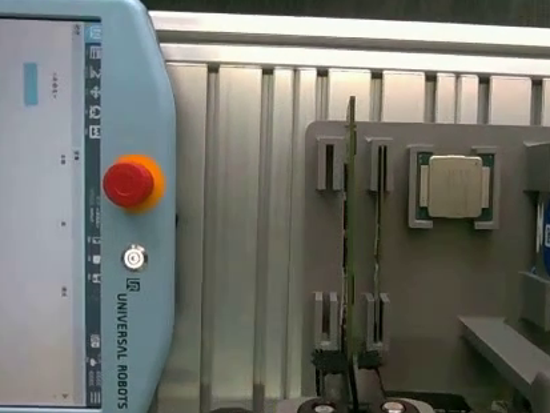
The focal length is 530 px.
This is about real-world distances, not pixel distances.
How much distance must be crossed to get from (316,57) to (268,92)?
43 millimetres

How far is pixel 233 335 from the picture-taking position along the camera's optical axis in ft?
1.291

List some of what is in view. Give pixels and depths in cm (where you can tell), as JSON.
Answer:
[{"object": "ram", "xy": [353, 232]}, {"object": "grey holder", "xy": [434, 291], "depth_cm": 37.5}]

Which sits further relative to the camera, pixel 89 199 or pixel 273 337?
pixel 273 337

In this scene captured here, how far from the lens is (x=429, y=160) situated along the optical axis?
1.179ft

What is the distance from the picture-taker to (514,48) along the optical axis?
374 millimetres

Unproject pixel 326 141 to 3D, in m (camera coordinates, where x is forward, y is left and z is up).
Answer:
(0.354, -0.036, 0.044)

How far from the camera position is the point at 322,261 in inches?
14.97

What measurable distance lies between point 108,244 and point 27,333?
0.086 meters

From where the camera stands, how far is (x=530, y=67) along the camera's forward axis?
1.219ft

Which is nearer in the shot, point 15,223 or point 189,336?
point 15,223

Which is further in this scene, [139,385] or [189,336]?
[189,336]

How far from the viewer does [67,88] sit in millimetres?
357

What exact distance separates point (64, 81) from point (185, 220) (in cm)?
12.3

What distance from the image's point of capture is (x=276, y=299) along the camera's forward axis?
39.0 cm

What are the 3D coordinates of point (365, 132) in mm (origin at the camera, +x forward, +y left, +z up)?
(375, -66, 53)

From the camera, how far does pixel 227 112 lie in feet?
1.273

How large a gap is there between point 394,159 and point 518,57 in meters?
0.123
